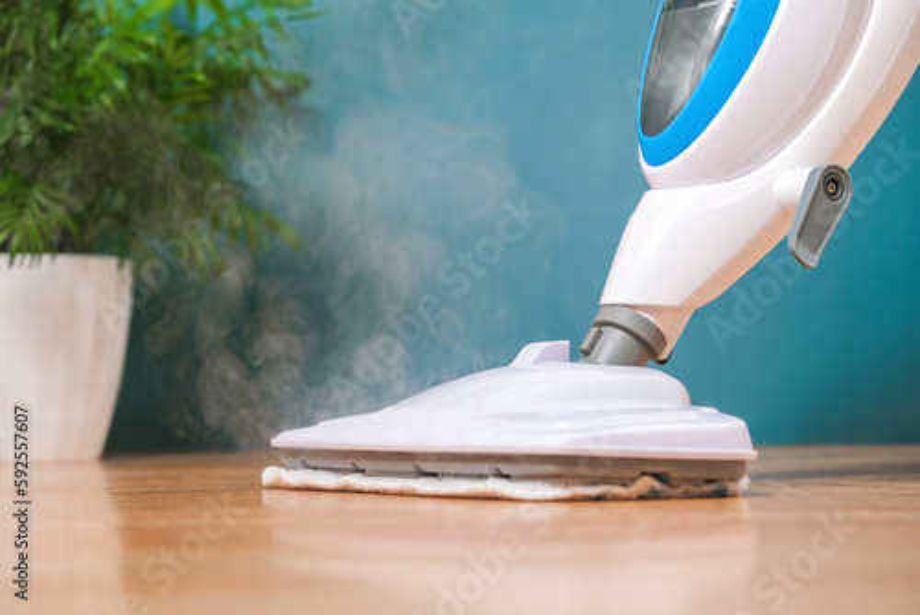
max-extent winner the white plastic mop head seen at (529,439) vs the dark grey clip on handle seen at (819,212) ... white plastic mop head
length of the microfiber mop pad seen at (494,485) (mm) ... 270
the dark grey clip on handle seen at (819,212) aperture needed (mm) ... 26
